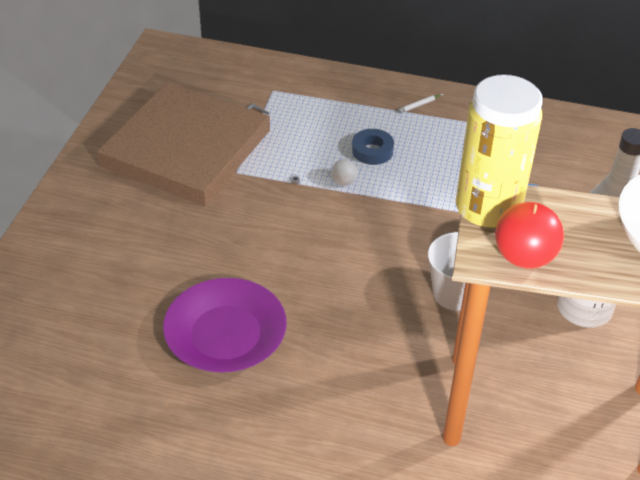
<question>Work out how far the ball at pixel [344, 172] is from the camera's viewpoint.</question>
<answer>1.6 m.</answer>
<question>What distance separates the point at [110, 26] from the camera?</question>
<answer>3.3 m.</answer>
<question>At what distance from the camera does the jar at pixel [498, 148] appear?</question>
<answer>1.0 m.</answer>
<question>Give the depth of the point at [499, 479] relative to the camera.</question>
<answer>1.2 m.</answer>
<question>How much distance lies between the jar at pixel [498, 148] and the ball at pixel [344, 172], point to point?</question>
<answer>0.6 m.</answer>
<question>hey which is further back, the point at [220, 27] or the plate at pixel [225, 325]</question>
<answer>The point at [220, 27].</answer>
<question>Which is closer: the point at [251, 355], the point at [487, 285]?</question>
<answer>The point at [487, 285].</answer>
